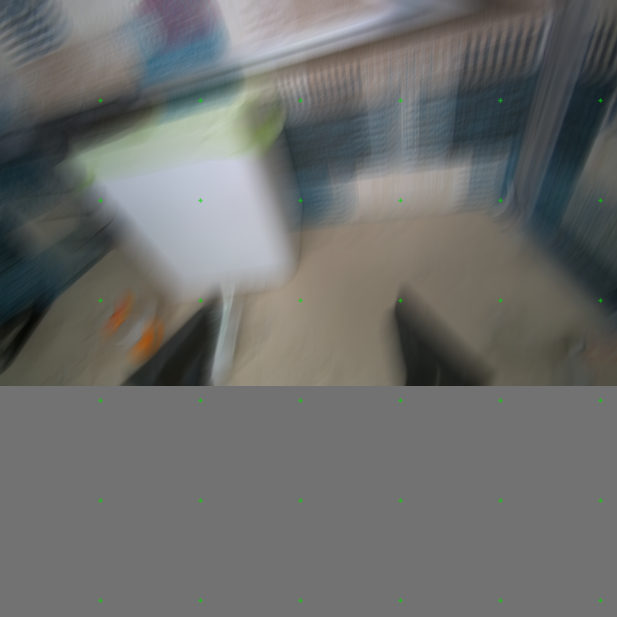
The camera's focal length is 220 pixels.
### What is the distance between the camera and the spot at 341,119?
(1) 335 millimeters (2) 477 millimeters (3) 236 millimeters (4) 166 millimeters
2

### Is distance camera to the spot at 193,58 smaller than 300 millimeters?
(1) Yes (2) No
2

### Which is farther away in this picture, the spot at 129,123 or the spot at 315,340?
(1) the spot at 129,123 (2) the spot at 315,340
1

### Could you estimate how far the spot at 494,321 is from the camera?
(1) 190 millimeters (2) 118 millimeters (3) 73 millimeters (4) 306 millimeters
4

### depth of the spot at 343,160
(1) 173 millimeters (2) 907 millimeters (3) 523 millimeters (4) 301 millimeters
3

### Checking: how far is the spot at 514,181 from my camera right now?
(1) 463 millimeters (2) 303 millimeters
1

